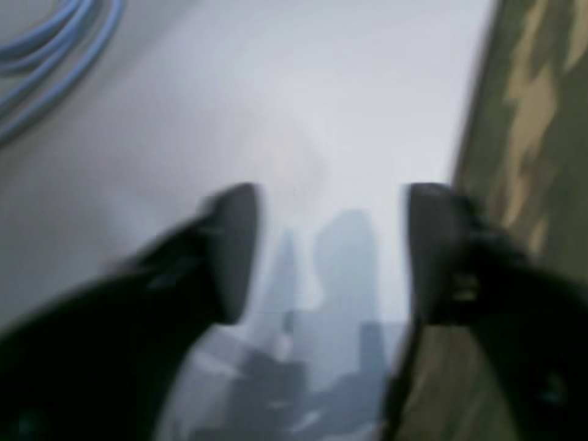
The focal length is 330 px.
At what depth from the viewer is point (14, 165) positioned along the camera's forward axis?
0.189m

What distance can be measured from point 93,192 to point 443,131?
0.564ft

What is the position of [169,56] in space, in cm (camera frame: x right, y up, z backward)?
(-6.1, 8.2, -17.6)

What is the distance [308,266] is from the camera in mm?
155

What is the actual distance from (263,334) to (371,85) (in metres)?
0.127

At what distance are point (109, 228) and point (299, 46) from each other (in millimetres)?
128

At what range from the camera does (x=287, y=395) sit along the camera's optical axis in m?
0.154

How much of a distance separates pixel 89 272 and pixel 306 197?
112 mm

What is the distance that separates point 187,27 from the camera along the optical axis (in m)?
0.175

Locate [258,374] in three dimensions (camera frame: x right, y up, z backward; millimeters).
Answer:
(-16, -71, -156)

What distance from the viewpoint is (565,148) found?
0.136 metres

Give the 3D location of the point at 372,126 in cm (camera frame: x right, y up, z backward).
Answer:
(3.7, 4.4, -15.3)

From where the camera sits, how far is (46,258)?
0.594 ft

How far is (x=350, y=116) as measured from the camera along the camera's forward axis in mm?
155

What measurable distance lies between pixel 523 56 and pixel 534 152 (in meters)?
0.045

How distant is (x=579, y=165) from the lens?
134 millimetres

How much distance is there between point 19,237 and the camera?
185 millimetres

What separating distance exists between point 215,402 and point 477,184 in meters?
0.158
